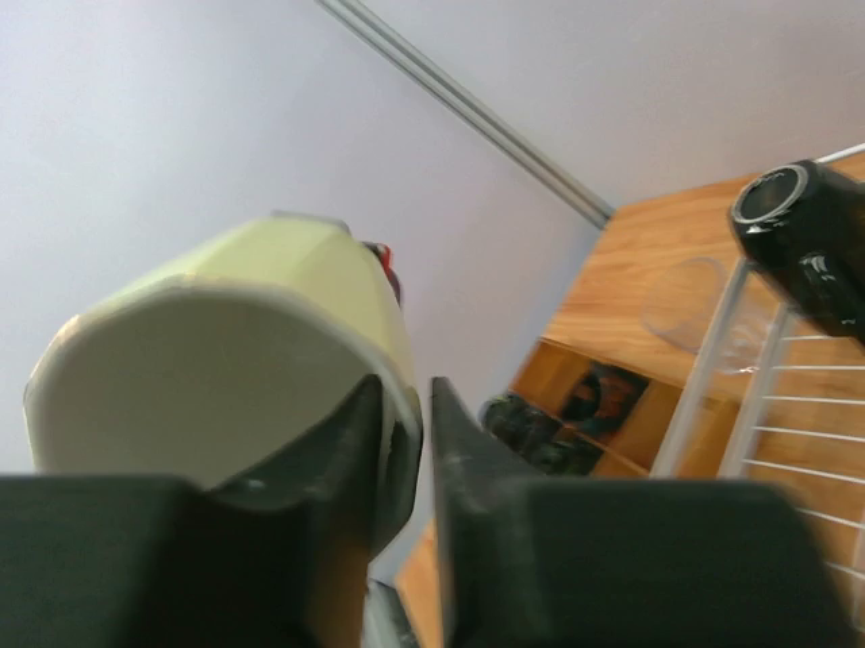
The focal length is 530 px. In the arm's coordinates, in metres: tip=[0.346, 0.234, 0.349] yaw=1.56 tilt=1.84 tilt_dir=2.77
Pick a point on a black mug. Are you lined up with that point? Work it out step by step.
Black mug: at (798, 219)
Where the gripper would land, going straight down: below the image
Offset right in the image ≈ 0.149 m
Offset up in the image ≈ 0.187 m
Image right, in the arm's axes = (cos(yaw), sin(yaw)) = (cos(1.56), sin(1.56)) = (0.011, 1.000)
Image up, in the arm's axes = (-sin(yaw), cos(yaw)) = (-1.000, 0.011)
Move = offset right × image right + offset up × image up = 0.149 × (0.011, 1.000) + 0.187 × (-1.000, 0.011) = (-0.185, 0.151) m
Target = tip + move = (0.346, 0.234) + (-0.185, 0.151) = (0.161, 0.385) m
Length of the move = √((-0.185)² + 0.151²) = 0.239 m
Lined up (within 0.02 m)? 0.239 ≥ 0.02, so no
